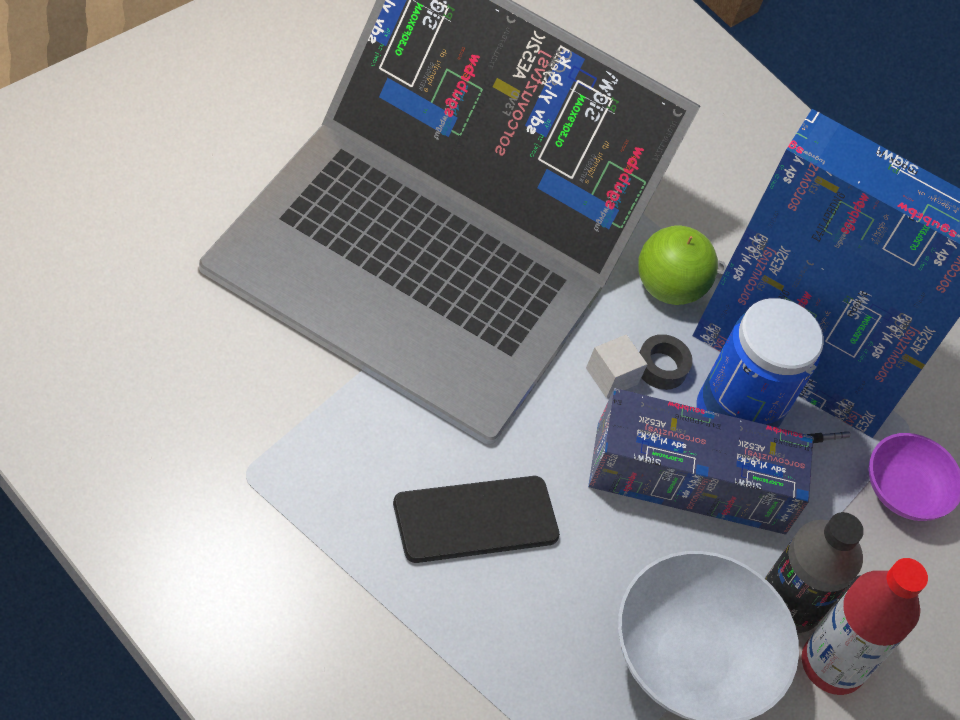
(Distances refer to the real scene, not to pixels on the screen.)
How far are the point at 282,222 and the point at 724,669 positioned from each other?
0.593 m

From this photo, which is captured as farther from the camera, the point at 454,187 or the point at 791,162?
the point at 454,187

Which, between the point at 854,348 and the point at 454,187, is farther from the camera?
the point at 454,187

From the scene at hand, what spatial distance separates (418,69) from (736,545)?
0.554 metres

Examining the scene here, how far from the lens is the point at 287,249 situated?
1.693m

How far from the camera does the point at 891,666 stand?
62.23 inches

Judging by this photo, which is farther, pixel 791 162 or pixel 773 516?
pixel 773 516

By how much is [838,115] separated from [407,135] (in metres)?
1.447

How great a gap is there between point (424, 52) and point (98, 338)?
0.421 metres

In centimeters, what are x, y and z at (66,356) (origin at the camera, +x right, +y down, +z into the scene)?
(-37.3, -0.3, 160.0)

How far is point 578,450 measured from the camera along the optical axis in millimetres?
1643

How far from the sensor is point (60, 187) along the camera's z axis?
66.95 inches

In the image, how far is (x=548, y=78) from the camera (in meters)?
1.696

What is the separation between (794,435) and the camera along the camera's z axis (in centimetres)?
161.6

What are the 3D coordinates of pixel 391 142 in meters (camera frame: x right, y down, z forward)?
(-0.088, -0.217, 1.767)

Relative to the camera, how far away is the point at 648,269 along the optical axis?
1.716 m

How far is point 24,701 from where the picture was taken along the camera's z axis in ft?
7.244

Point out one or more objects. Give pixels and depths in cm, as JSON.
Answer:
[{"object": "box", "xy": [850, 266], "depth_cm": 156.2}, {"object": "block", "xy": [616, 365], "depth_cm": 165.8}]
